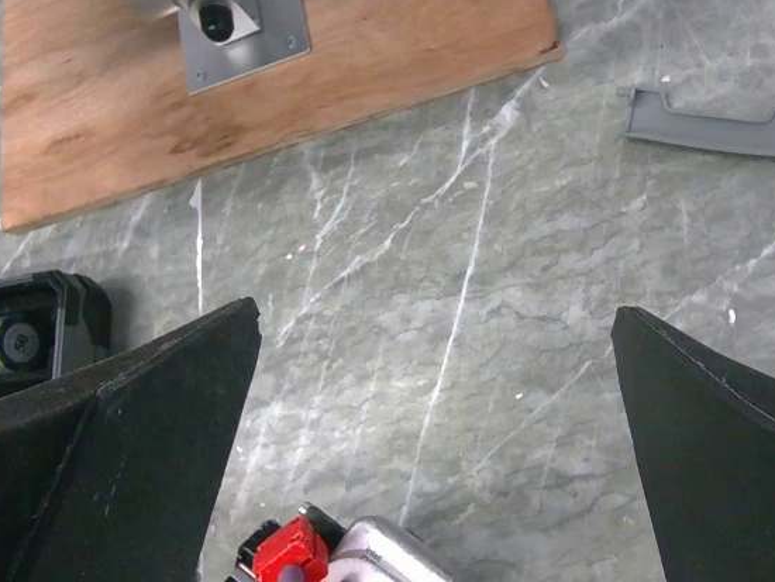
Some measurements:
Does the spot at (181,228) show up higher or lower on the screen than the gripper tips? Higher
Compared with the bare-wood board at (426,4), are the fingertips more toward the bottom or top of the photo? Bottom
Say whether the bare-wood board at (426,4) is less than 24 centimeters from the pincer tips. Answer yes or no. No
